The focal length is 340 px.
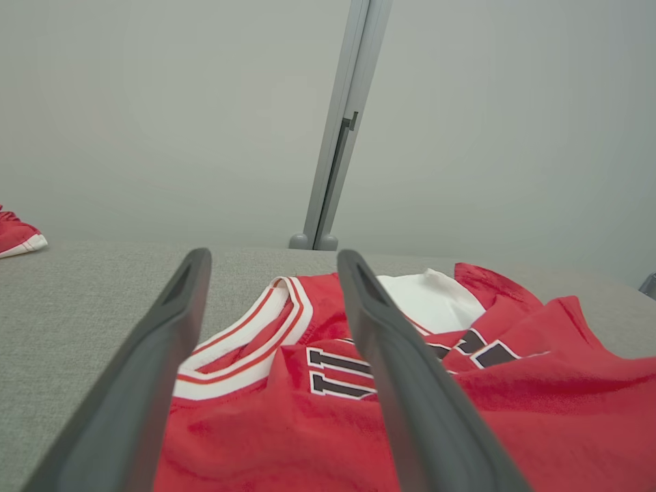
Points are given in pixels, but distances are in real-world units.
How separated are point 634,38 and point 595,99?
0.125 m

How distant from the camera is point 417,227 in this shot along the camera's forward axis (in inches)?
31.54

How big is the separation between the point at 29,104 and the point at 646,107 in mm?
1221

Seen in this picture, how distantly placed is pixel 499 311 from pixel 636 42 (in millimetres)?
731

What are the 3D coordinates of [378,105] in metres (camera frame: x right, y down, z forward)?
(0.094, -0.266, 0.639)

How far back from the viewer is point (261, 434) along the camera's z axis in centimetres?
17.3

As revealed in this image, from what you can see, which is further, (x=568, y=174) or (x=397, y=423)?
(x=568, y=174)

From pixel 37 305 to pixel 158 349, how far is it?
0.272 metres

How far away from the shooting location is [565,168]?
800 millimetres

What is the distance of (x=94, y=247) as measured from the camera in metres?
0.344

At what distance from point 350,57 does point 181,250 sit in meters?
0.448

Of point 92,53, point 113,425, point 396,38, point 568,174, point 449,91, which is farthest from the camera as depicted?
point 568,174

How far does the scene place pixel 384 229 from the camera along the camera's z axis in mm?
787

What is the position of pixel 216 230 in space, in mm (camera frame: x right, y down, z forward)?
(-233, -32, 678)

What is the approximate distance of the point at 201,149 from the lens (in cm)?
59.1

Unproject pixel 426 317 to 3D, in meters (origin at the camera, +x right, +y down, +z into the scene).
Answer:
(0.093, 0.068, 0.337)

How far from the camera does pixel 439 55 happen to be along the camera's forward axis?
0.616 meters

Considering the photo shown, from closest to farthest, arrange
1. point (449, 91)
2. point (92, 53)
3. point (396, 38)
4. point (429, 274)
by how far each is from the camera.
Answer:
1. point (429, 274)
2. point (92, 53)
3. point (396, 38)
4. point (449, 91)

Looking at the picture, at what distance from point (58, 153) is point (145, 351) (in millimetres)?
671

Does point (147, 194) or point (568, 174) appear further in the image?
point (568, 174)

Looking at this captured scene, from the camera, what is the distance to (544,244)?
2.972 ft

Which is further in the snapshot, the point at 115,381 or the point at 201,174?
the point at 201,174

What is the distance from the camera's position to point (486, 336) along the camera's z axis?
0.949ft
